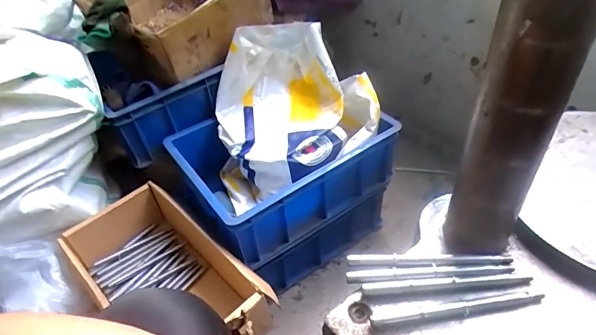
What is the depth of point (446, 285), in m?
0.414
